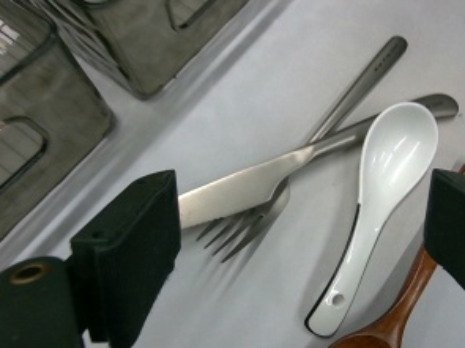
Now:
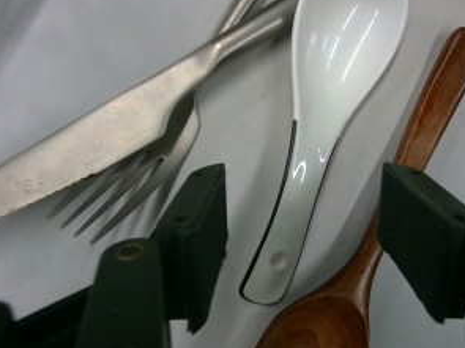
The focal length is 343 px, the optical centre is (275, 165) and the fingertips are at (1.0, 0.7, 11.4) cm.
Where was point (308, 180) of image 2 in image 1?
[364, 246]
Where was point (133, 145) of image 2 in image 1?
[250, 202]
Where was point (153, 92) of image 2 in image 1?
[268, 169]
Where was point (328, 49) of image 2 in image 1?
[384, 161]
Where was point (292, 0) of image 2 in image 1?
[359, 127]
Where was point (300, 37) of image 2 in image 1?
[368, 148]
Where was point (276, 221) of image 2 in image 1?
[340, 271]
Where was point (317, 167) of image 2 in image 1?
[371, 237]
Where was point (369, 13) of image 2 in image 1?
[413, 142]
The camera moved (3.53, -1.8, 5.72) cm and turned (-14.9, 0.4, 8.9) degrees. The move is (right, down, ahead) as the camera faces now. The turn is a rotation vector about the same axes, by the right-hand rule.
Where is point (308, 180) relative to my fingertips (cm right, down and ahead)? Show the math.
Same point in image 1: (364, 246)
Lens distortion: small
Without the rotation = (364, 246) rotated by (14.9, -0.4, -8.9) degrees = (364, 142)
Parallax in x = 364 - 308 = 56 px
Pixels from centre = 364 - 275 = 89 px
Depth = (focal length * move right - pixels from centre * move ahead) / parallax = (343 * 3.53 - 89 * 5.72) / 56 = (1210.79 - 509.08) / 56 = 701.71 / 56 = 12.5 cm
Right of the camera = (x - centre x) * depth / focal length = (308 - 275) * 12.5 / 343 = 1.2 cm
Down from the camera = (y - centre y) * depth / focal length = (180 - 165) * 12.5 / 343 = 0.5 cm
Offset = (right, down, depth) - fingertips = (1.2, 0.5, 12.5) - (1.0, 0.7, 11.4) = (0.2, -0.2, 1.1) cm
Is that point where the fingertips would close? maybe
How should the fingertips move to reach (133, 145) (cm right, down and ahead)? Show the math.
Same point in image 1: (250, 202)
Lens distortion: small
Without the rotation = (250, 202) rotated by (14.9, -0.4, -8.9) degrees = (247, 116)
Parallax in x = 247 - 133 = 114 px
Pixels from centre = 247 - 275 = -28 px
Depth = (focal length * move right - pixels from centre * move ahead) / parallax = (343 * 3.53 - (-28) * 5.72) / 114 = (1210.79 - (-160.16)) / 114 = 1370.95 / 114 = 12.0 cm
Right of the camera = (x - centre x) * depth / focal length = (133 - 275) * 12.0 / 343 = -5.0 cm
Down from the camera = (y - centre y) * depth / focal length = (145 - 165) * 12.0 / 343 = -0.7 cm
Offset = (right, down, depth) - fingertips = (-5.0, -0.7, 12.0) - (1.0, 0.7, 11.4) = (-6.0, -1.4, 0.6) cm
Is that point where the fingertips would close? no
